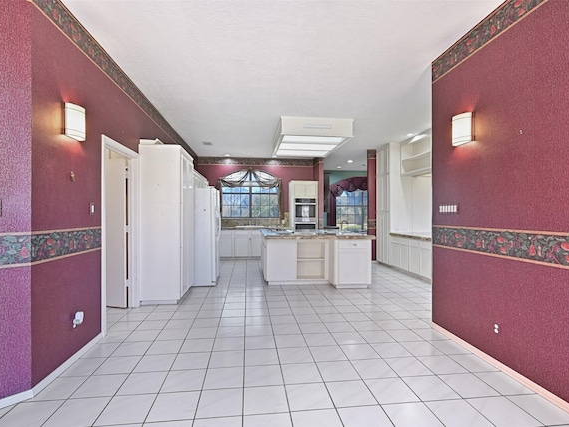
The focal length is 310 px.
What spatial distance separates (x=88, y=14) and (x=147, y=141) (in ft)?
5.79

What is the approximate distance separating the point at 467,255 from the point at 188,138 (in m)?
5.60

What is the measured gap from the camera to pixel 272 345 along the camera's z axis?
2852 mm

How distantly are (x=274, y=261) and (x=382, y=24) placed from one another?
3.73m

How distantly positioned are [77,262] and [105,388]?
1.06m

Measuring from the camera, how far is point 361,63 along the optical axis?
325cm

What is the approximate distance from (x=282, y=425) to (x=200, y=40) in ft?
10.2

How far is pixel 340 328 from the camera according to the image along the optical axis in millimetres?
3283

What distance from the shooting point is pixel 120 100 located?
136 inches

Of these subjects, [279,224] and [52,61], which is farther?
[279,224]

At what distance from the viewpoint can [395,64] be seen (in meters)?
3.29

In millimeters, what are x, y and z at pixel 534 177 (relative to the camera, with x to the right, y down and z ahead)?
(1742, -251, 2164)

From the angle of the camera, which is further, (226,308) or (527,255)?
(226,308)

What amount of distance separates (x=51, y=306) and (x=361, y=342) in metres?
2.61

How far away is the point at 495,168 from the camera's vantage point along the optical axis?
2499 millimetres

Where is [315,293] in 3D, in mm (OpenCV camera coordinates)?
(478, 1241, 4748)

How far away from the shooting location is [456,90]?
117 inches

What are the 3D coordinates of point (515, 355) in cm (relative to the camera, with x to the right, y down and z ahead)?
(173, 106, 232)

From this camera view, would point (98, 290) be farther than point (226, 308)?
No

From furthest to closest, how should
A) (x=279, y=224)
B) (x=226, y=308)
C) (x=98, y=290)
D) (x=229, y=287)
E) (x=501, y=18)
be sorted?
(x=279, y=224) > (x=229, y=287) > (x=226, y=308) > (x=98, y=290) > (x=501, y=18)

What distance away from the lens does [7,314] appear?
1943 mm

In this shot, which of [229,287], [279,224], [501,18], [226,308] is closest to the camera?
[501,18]

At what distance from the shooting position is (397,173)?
6.95 m
